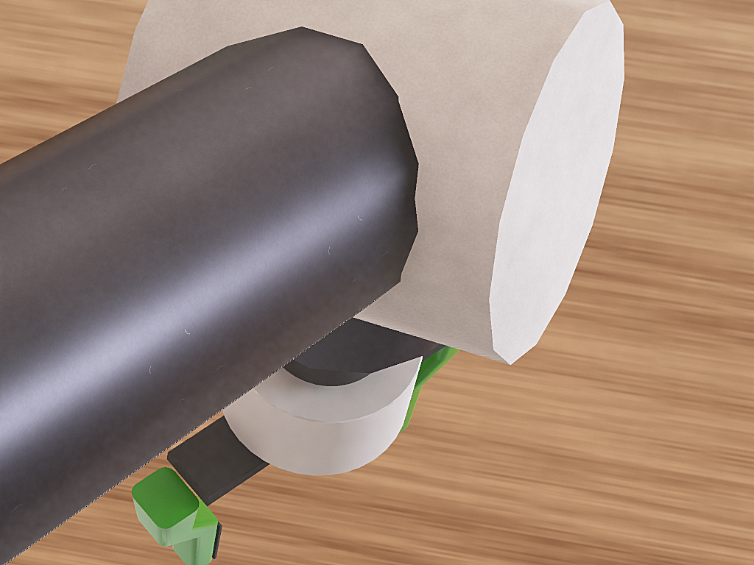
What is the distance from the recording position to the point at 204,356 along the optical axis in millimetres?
679

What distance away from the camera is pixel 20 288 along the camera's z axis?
0.634 metres

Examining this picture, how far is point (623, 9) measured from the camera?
132.6 centimetres

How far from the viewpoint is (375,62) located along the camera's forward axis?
77.0cm

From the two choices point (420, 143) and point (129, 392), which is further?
point (420, 143)

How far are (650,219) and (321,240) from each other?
2.295 feet

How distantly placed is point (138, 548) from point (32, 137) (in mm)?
299

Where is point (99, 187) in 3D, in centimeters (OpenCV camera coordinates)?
(-6.6, -2.3, 67.3)

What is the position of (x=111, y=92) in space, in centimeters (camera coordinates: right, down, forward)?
(-13.3, -9.6, 143.0)

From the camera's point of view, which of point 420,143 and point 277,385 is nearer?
point 420,143

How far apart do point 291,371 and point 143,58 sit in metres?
0.155

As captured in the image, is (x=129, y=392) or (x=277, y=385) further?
(x=277, y=385)

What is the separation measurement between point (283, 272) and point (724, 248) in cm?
72.6

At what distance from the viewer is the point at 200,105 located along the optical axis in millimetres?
723

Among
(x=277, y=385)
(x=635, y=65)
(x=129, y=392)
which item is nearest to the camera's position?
(x=129, y=392)

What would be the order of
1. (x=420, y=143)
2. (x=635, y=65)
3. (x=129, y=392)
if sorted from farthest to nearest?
(x=635, y=65), (x=420, y=143), (x=129, y=392)

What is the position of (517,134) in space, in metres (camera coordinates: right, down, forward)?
(0.037, -0.039, 0.754)

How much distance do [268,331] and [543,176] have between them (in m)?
0.116

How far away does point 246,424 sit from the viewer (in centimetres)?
92.6

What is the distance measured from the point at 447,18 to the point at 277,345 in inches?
4.52

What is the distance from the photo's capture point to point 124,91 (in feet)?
2.586

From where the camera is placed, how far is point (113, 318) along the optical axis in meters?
0.650

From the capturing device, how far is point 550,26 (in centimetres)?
77.2
